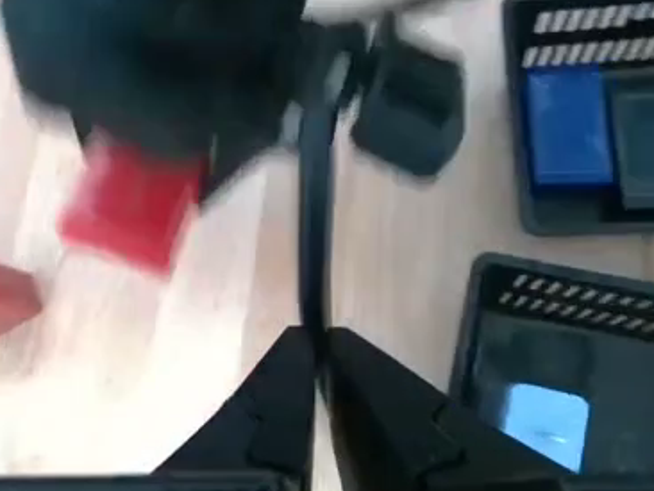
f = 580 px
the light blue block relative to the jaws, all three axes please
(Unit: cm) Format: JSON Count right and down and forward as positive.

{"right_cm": 9.5, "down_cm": 8.0, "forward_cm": 8.4}

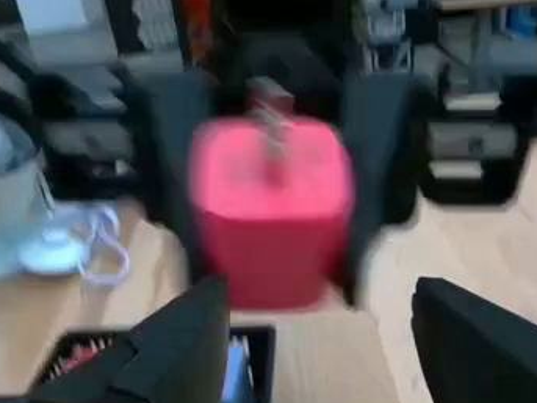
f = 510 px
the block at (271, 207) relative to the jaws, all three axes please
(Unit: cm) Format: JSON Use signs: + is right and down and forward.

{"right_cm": -1.0, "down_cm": -1.7, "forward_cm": 0.5}

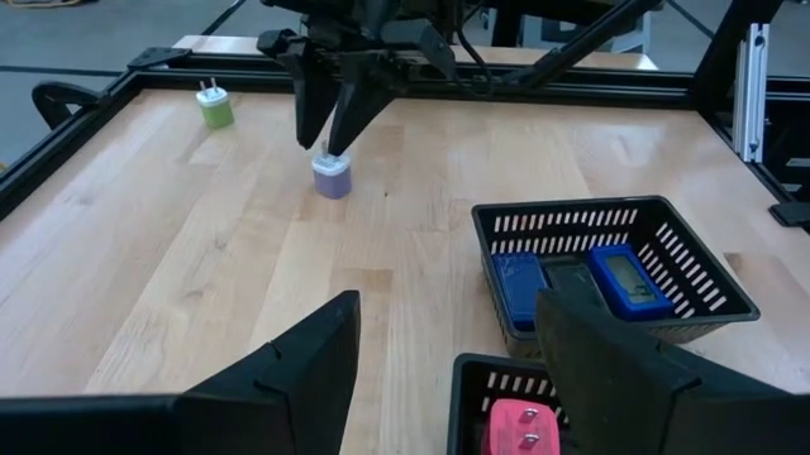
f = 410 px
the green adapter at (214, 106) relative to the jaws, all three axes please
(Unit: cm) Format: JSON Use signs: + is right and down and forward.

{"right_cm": -22.7, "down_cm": -3.2, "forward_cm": 37.5}

